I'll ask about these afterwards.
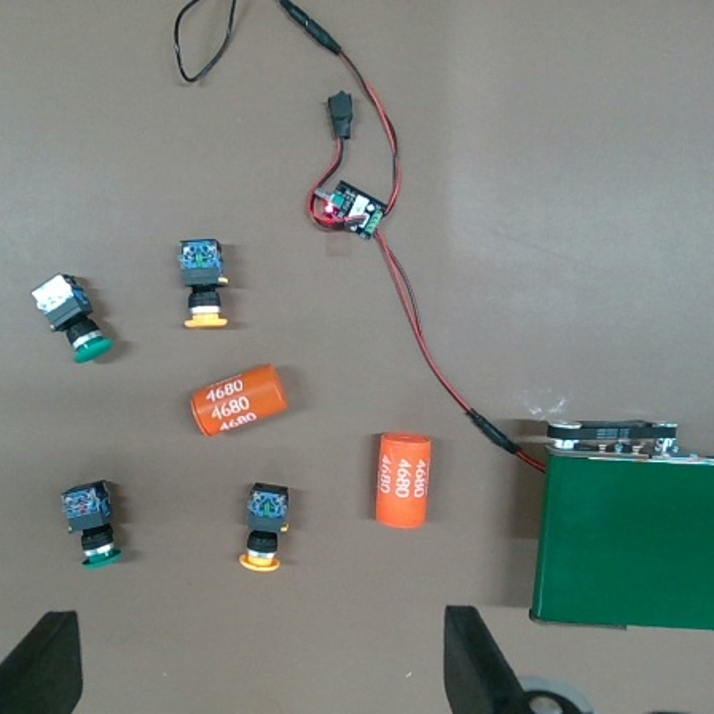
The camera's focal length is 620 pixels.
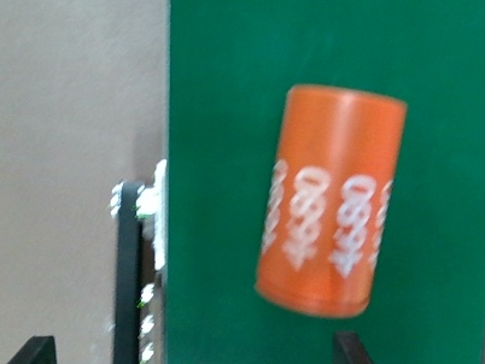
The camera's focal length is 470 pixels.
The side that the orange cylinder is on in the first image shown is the left.
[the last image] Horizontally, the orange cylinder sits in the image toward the right.
